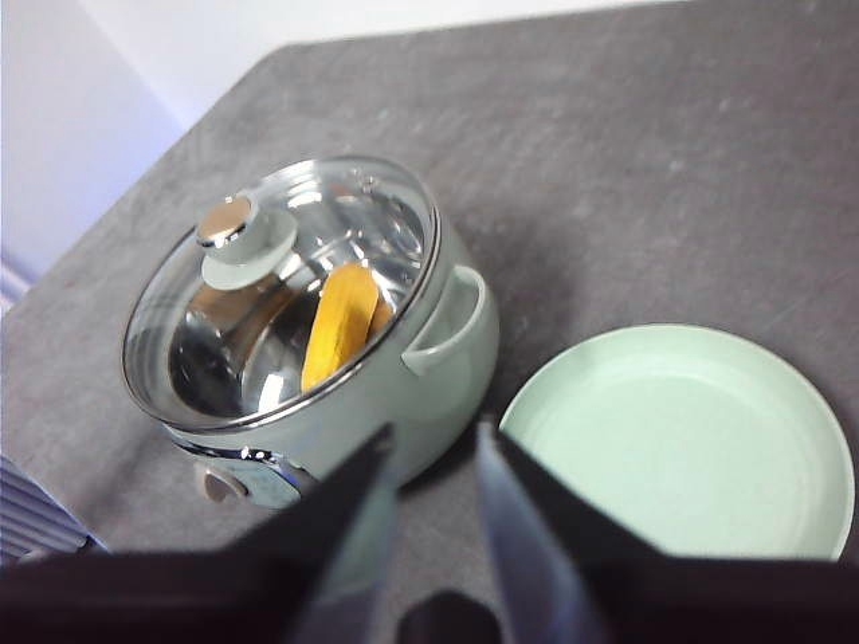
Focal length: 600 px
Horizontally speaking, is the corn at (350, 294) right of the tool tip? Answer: No.
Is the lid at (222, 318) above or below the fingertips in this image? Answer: Above.
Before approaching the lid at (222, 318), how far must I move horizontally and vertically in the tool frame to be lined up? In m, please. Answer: 0.176 m to the left / 0.105 m down.
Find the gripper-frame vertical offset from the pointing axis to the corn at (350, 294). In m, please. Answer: 0.079 m down.
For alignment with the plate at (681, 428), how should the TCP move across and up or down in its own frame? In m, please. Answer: 0.151 m to the right / 0.128 m down.
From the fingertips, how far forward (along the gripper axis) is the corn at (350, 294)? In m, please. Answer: 0.330 m.
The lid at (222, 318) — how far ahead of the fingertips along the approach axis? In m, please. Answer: 0.346 m.
